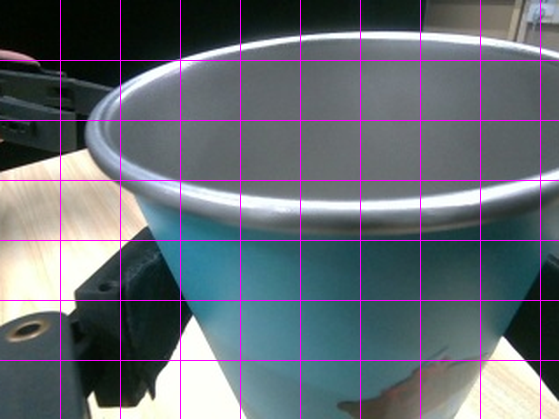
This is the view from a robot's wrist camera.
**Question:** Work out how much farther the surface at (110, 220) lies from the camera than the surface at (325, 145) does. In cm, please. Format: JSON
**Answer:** {"answer_cm": 21}

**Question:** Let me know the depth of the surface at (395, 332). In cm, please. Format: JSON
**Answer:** {"answer_cm": 5}

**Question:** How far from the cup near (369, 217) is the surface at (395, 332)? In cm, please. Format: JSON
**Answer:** {"answer_cm": 2}

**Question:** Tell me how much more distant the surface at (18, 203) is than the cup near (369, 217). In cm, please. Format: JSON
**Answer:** {"answer_cm": 31}

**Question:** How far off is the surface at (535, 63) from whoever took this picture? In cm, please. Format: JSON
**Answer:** {"answer_cm": 7}

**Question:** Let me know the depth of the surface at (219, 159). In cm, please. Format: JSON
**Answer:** {"answer_cm": 9}

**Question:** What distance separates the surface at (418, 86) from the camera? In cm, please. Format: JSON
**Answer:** {"answer_cm": 9}

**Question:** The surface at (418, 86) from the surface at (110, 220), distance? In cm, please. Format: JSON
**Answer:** {"answer_cm": 28}

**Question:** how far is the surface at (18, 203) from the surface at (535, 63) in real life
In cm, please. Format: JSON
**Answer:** {"answer_cm": 40}

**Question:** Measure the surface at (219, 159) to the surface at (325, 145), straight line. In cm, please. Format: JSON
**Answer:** {"answer_cm": 3}

